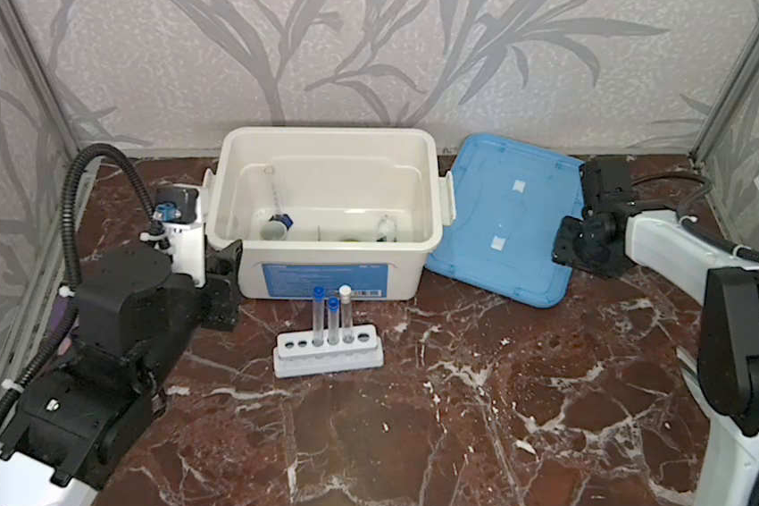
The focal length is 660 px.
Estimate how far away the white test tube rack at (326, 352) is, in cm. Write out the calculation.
Edges: (271, 356), (381, 349)
Actual size ~ 16.0 cm
Size in the image = sqrt((381 - 271)**2 + (356 - 349)**2) = 110 px
Depth = focal length * actual size / size in the image = 660 * 16.0 / 110 = 96.0 cm
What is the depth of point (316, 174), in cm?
107.2
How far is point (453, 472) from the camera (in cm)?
87.3
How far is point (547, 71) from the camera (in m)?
1.158
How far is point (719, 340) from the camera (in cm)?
56.6
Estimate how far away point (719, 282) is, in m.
0.562
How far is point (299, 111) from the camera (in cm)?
121.9
